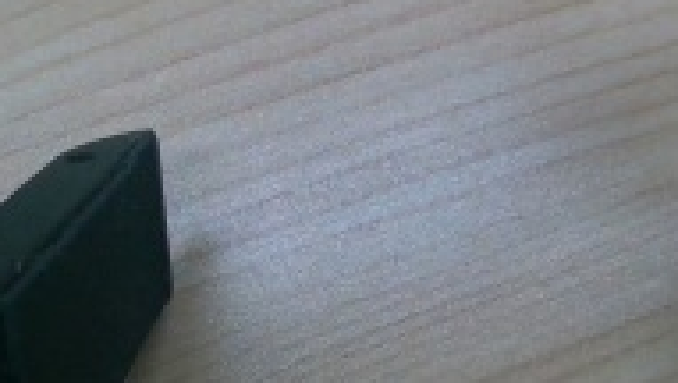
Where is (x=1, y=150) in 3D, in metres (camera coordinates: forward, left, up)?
(0.121, 0.051, 0.006)

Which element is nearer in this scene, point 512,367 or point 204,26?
point 512,367

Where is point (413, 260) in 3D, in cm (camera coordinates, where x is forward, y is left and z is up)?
(11.0, -1.1, -1.0)

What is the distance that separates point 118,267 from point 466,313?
4.8 cm

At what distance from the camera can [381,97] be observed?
120mm

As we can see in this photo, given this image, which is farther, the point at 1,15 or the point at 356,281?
the point at 1,15

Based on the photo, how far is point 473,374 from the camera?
10.4cm

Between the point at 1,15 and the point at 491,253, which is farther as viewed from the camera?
the point at 1,15

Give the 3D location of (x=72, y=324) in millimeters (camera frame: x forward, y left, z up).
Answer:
(72, 24, -12)

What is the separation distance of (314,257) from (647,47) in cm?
6.3

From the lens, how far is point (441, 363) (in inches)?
4.12

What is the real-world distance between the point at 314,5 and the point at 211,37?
0.058ft

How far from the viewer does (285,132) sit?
4.68 inches

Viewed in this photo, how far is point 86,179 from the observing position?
80 mm

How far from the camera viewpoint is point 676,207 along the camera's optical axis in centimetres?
11.1

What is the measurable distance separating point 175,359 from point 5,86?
53mm

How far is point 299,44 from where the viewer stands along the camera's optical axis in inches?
4.93

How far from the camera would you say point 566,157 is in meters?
0.114

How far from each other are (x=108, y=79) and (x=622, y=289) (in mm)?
85

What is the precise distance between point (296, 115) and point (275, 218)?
1.7 centimetres

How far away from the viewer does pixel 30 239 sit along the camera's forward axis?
6.9cm
